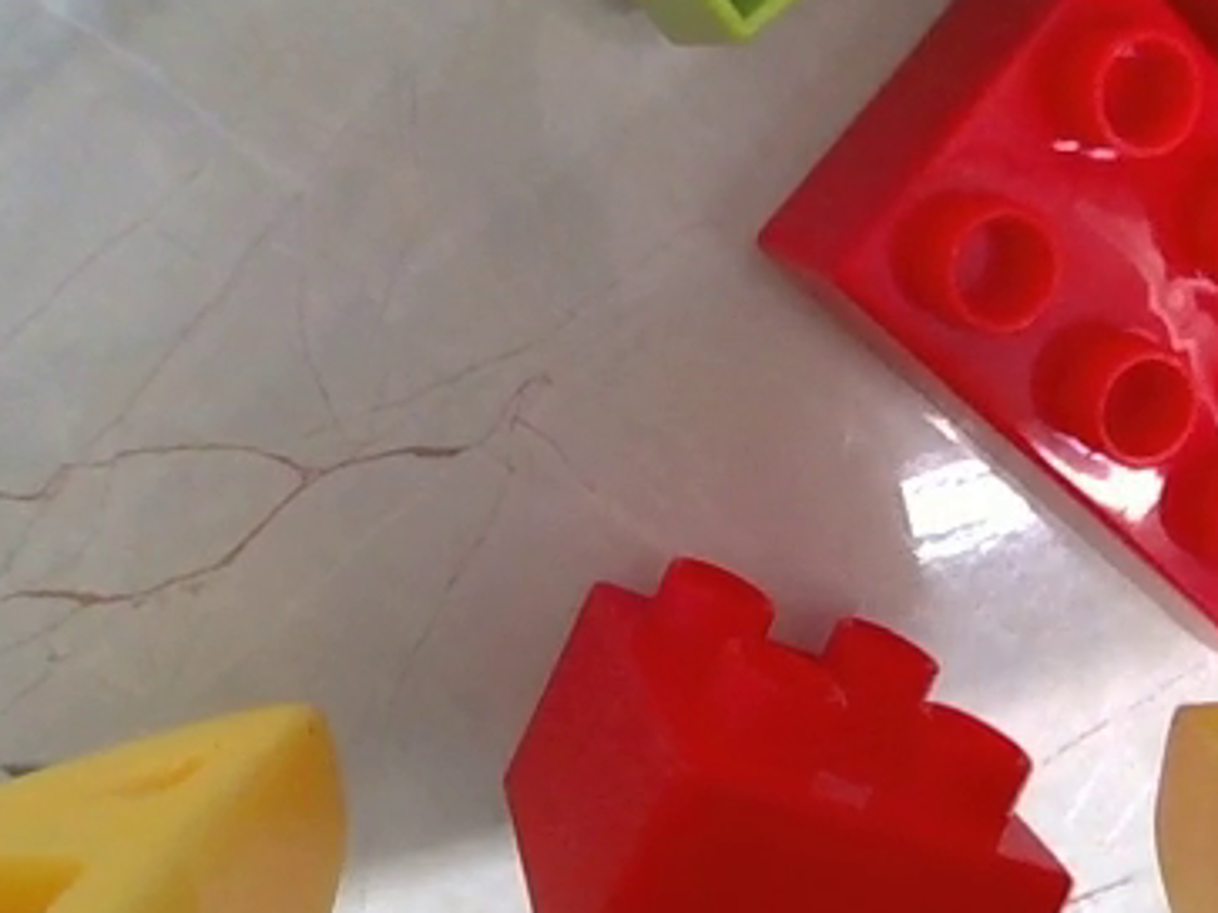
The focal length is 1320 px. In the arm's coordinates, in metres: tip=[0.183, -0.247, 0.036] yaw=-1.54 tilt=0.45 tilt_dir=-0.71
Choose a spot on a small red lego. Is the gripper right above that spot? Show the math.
Small red lego: pixel (783, 867)
Spot straight below the gripper: (750, 775)
Gap right in the image ≈ -0.001 m
Gap up in the image ≈ -0.001 m
Image right, in the arm's axes = (cos(yaw), sin(yaw)) = (cos(-1.54), sin(-1.54)) = (0.031, -1.000)
Image up, in the arm's axes = (-sin(yaw), cos(yaw)) = (1.000, 0.031)
Move = gap right * image right + gap up * image up = -0.001 * (0.031, -1.000) + (-0.001) * (1.000, 0.031) = (-0.001, 0.001) m
New position = tip + move = (0.183, -0.247) + (-0.001, 0.001) = (0.182, -0.246) m
Length of the move = sqrt((-0.001)^2 + 0.001^2) = 0.001 m
Lined up (within 0.02 m)? 0.001 < 0.02, so yes
